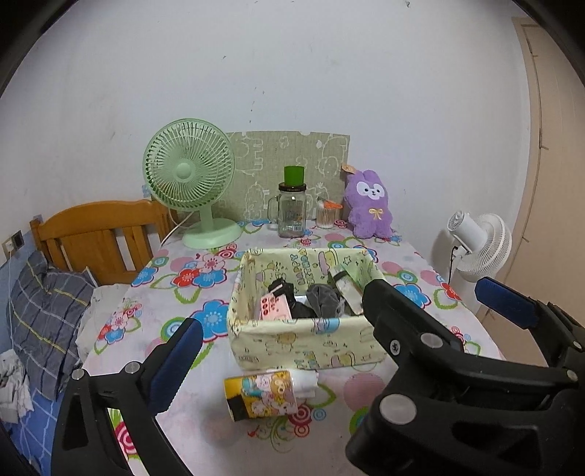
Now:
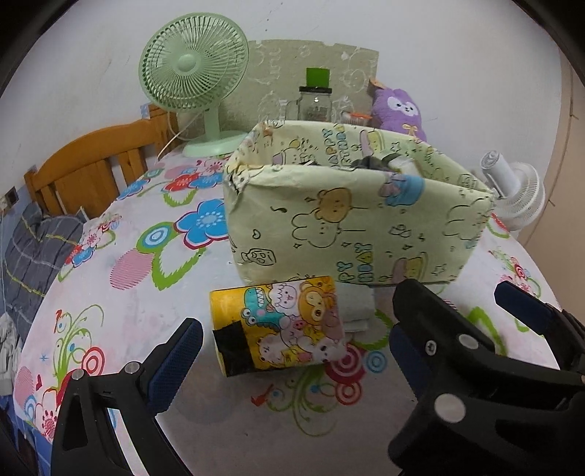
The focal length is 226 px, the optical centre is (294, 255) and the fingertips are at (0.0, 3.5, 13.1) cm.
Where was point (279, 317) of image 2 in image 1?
[261, 392]
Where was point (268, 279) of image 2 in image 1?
[255, 368]
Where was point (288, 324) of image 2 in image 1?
[265, 395]
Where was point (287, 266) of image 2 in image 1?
[265, 362]
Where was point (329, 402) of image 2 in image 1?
[290, 435]
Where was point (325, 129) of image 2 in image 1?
[292, 254]
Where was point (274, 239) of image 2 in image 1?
[256, 352]
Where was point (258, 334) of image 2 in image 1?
[250, 400]
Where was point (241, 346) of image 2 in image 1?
[241, 406]
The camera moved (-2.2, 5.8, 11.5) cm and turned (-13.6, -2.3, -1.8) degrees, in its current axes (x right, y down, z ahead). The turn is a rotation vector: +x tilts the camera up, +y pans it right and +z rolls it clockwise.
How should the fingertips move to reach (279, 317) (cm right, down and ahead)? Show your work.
In image 1: (261, 392)
Lens distortion: too large to triangulate
Depth ≈ 12.2 cm
Right of the camera = (x - centre x) × depth / focal length = (279 - 294) × 12.2 / 226 = -0.8 cm
Down from the camera = (y - centre y) × depth / focal length = (317 - 255) × 12.2 / 226 = 3.3 cm
From the fingertips = (right, down, depth) - fingertips = (-0.8, 3.3, 12.2) - (0.0, 3.5, 13.1) = (-0.8, -0.2, -0.9) cm
Between the fingers? yes
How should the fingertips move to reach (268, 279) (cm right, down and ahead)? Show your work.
In image 1: (255, 368)
Lens distortion: too large to triangulate
Depth ≈ 16.5 cm
Right of the camera = (x - centre x) × depth / focal length = (268 - 294) × 16.5 / 226 = -1.9 cm
Down from the camera = (y - centre y) × depth / focal length = (279 - 255) × 16.5 / 226 = 1.8 cm
From the fingertips = (right, down, depth) - fingertips = (-1.9, 1.8, 16.5) - (0.0, 3.5, 13.1) = (-1.9, -1.7, 3.4) cm
Between the fingers? no
